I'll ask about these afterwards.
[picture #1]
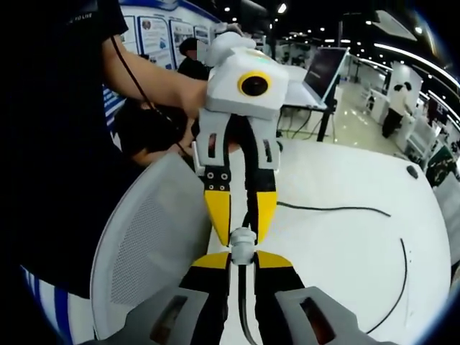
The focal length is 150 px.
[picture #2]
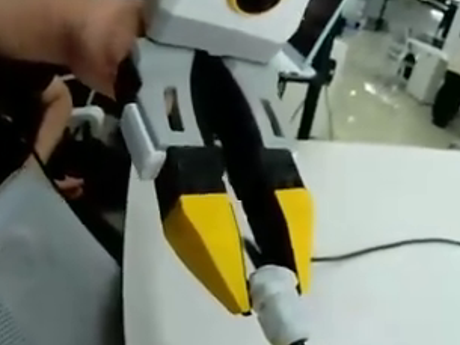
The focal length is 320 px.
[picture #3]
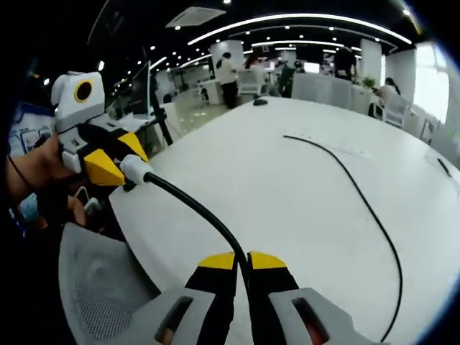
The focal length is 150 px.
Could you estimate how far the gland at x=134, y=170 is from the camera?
3.9 inches.
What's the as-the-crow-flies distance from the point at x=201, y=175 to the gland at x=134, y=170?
12.5 inches.
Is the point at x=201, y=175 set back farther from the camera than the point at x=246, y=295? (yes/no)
Yes.
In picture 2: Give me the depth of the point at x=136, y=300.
12.7 inches.
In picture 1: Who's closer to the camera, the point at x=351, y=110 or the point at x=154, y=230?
The point at x=154, y=230.
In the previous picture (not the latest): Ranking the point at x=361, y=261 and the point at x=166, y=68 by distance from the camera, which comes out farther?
The point at x=361, y=261.
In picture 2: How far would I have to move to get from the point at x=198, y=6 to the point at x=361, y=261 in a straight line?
15.0 inches.
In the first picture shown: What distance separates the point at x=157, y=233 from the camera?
9.6 inches.
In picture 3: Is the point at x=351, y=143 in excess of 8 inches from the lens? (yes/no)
Yes.
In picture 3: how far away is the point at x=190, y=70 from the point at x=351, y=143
242.6 inches.
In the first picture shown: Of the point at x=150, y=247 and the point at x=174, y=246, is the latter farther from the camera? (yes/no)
Yes.
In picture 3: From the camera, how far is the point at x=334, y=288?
6.0 inches.
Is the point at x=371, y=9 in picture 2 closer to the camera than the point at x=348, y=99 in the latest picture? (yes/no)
No.
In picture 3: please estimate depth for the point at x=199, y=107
167.2 inches.
